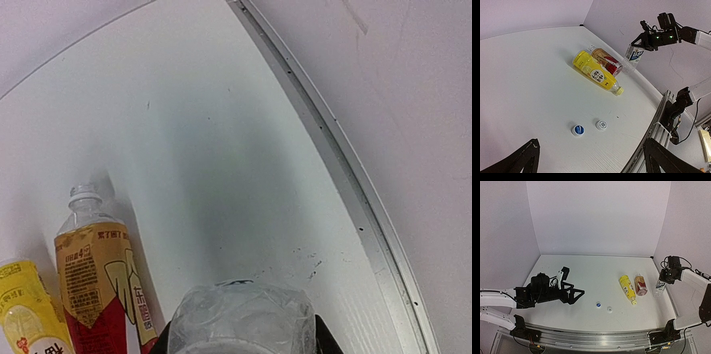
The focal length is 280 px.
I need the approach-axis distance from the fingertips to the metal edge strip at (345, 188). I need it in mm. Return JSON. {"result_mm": 154}
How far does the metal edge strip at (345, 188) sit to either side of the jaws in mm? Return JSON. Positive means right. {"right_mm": 95}
